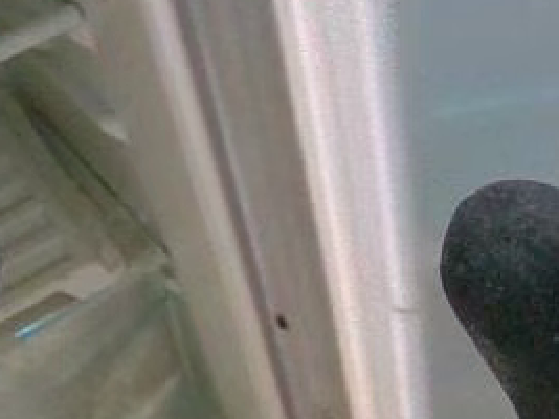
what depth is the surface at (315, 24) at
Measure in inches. Seen from the camera, the surface at (315, 24) lies at a depth of 10.9 in.
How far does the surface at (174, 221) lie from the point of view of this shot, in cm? The distance between the lens and the surface at (174, 221) is 51.3 cm.
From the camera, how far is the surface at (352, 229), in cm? The surface at (352, 229) sits 33.2 cm from the camera.
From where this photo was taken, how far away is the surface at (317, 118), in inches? The range from the camera to the surface at (317, 118) is 12.2 in.
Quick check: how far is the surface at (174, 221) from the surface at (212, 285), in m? Measured point to point, the surface at (174, 221) and the surface at (212, 285) are 0.047 m apart.
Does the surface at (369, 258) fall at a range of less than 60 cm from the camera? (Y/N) Y
